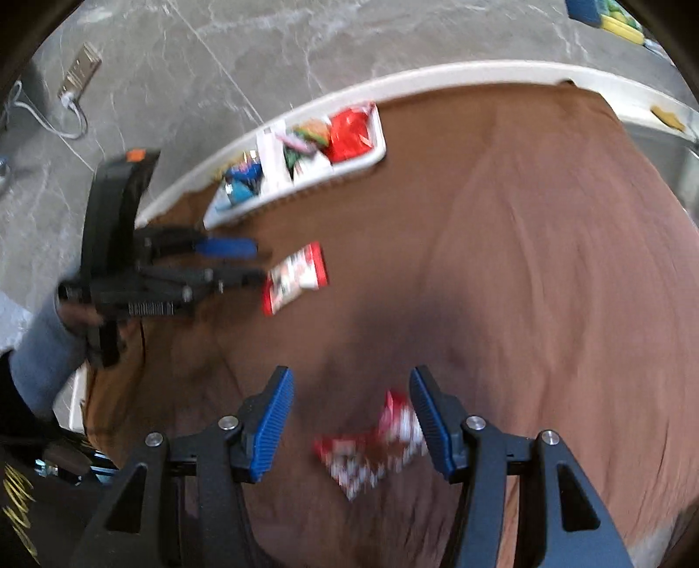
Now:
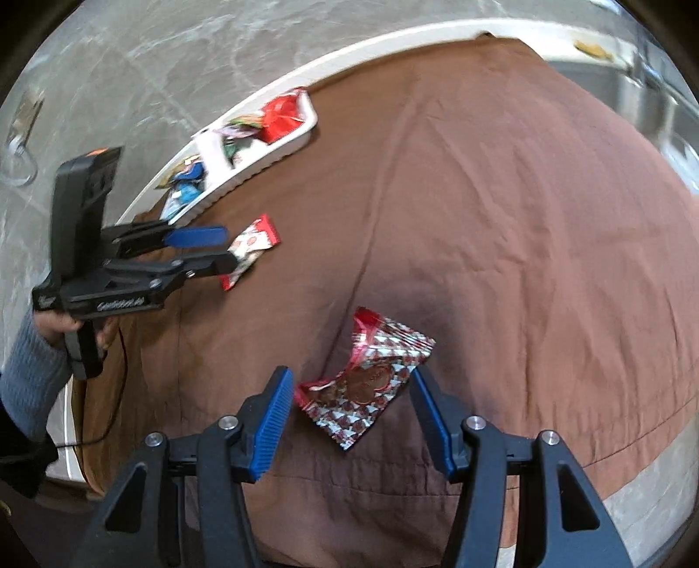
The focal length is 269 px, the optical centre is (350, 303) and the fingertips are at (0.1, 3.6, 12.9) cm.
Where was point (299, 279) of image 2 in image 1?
[339, 326]
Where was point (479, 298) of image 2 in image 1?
[501, 395]
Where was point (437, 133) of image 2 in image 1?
[506, 196]
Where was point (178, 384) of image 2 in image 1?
[199, 394]
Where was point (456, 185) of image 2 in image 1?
[513, 268]
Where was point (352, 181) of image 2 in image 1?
[411, 229]
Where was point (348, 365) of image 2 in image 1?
[370, 431]
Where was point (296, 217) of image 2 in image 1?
[348, 254]
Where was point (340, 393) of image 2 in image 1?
[357, 450]
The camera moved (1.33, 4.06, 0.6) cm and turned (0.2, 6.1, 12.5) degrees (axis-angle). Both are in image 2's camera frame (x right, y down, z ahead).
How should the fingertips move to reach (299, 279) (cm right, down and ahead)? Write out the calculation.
Same point in image 1: (339, 326)
Lens distortion: small
Corrected for the turn = (339, 326) rotated by (-0.2, -6.1, -12.5) degrees = (316, 332)
Parallax in y = 332 - 279 = 53 px
Pixels from centre = 332 - 303 = 29 px
Depth = (focal length * move down - pixels from centre * move ahead) / parallax = (269 * 4.06 - 29 * 0.6) / 53 = (1092.14 - 17.4) / 53 = 1074.74 / 53 = 20.3 cm
Right of the camera = (x - centre x) * depth / focal length = (299 - 350) * 20.3 / 269 = -3.8 cm
Down from the camera = (y - centre y) * depth / focal length = (279 - 303) * 20.3 / 269 = -1.8 cm
From the fingertips = (right, down, depth) - fingertips = (-3.8, -1.8, 20.3) - (0.1, 3.6, 12.9) = (-3.9, -5.4, 7.4) cm
Would closing now pinch that exact spot? no
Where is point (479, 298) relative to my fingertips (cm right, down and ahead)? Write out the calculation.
Same point in image 1: (501, 395)
Lens distortion: too large to triangulate
Depth by eye ≈ 14.2 cm
Right of the camera ≈ 7.4 cm
Down from the camera ≈ -0.3 cm
From the fingertips = (right, down, depth) - fingertips = (7.4, -0.3, 14.2) - (0.1, 3.6, 12.9) = (7.3, -3.9, 1.3) cm
Would closing now pinch that exact spot? no
